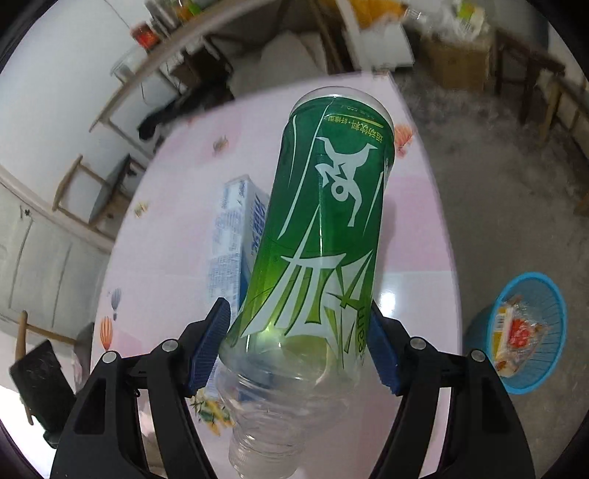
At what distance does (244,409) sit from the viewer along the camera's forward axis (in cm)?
7.6

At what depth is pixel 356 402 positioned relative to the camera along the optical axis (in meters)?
0.131

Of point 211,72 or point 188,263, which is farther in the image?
point 211,72

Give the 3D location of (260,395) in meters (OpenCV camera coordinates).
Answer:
(-0.012, 0.059, 0.074)

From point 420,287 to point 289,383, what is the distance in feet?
0.413

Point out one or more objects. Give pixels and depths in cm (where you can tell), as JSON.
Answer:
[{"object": "blue basket", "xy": [522, 331]}, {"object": "green label", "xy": [324, 220], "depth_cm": 9.2}, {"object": "pink table", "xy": [176, 177], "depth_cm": 38.8}]

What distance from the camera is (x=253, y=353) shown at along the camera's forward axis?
0.077 m

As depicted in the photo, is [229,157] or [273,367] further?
[229,157]

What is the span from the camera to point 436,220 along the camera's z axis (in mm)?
165

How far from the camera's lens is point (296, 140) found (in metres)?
0.105

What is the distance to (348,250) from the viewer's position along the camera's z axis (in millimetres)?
90

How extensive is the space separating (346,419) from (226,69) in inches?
56.15

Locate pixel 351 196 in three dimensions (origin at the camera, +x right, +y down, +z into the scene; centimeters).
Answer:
(2.6, -2.1, 9.6)

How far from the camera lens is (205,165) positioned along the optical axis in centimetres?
35.4

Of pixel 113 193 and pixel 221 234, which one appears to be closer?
pixel 221 234

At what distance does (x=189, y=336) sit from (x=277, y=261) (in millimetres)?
47

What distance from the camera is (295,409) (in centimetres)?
7.3

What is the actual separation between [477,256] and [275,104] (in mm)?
665
